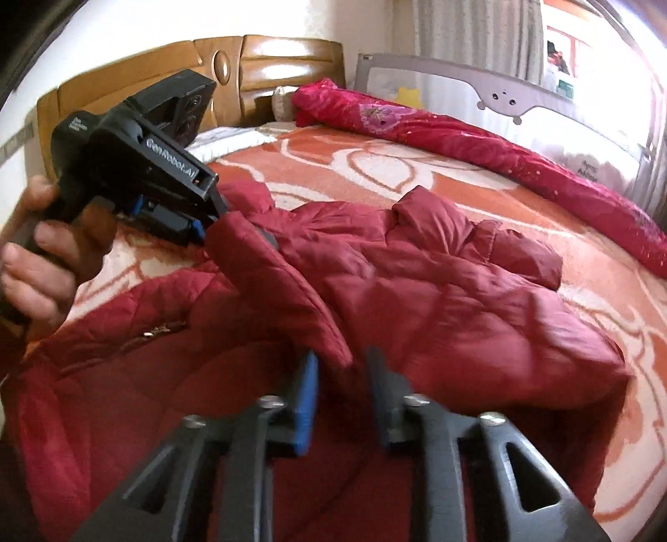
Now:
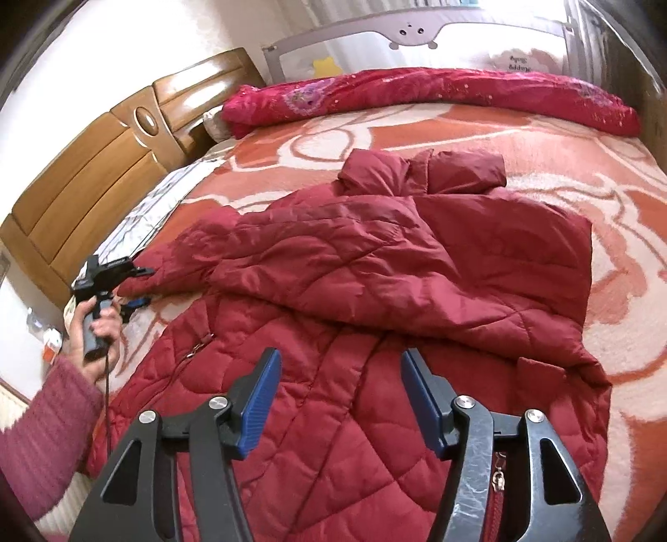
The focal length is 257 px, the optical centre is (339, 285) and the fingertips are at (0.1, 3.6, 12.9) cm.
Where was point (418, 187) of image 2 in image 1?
[478, 257]
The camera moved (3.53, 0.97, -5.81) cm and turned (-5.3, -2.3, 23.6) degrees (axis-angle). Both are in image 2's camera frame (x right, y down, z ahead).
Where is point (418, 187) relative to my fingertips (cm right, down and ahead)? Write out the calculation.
Same point in image 1: (478, 257)
Lens distortion: too large to triangulate
Depth ≈ 31.1 cm
Right of the camera ≈ 10.6 cm
Down from the camera ≈ -13.0 cm
From the fingertips = (right, down, depth) - fingertips = (10.6, -13.0, 31.1) - (0.1, 3.6, 12.9) = (10.5, -16.6, 18.2) cm
If I closed now, would that point be between the fingertips? no
